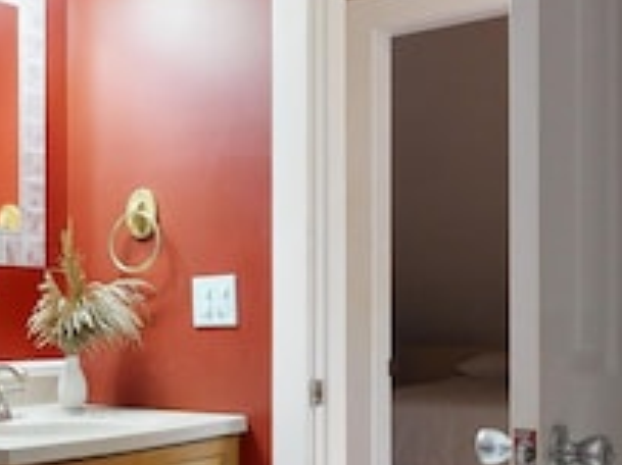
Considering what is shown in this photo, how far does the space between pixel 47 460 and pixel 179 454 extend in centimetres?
41

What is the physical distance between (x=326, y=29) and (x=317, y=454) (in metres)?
0.91

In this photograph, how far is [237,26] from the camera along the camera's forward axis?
2.40m

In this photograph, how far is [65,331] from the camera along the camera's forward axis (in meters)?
2.29

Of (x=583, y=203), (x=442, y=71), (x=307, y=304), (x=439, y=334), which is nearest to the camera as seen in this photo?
(x=583, y=203)

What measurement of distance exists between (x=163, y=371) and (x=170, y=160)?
0.50 meters

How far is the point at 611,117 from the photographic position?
153cm

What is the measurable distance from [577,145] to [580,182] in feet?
0.15

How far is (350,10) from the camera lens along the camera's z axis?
10.9 ft

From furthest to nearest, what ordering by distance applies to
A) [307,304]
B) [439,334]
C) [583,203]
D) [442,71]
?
[439,334] → [442,71] → [307,304] → [583,203]

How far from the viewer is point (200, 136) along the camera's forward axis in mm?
2424

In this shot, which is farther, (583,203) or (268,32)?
(268,32)

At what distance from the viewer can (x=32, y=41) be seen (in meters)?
2.51

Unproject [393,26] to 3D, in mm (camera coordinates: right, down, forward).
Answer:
(220, -603, 3263)

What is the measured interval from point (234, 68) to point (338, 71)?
227 mm

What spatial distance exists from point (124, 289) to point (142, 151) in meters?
0.33

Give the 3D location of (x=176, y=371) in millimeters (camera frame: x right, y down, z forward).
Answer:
(-312, 324, 2405)

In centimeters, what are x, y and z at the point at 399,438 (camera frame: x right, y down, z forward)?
(35, 85, 442)

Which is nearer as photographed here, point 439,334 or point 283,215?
point 283,215

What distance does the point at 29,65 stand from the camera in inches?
98.4

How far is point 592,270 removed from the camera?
146 centimetres

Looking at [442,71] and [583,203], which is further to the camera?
[442,71]

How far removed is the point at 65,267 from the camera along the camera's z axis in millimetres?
2383
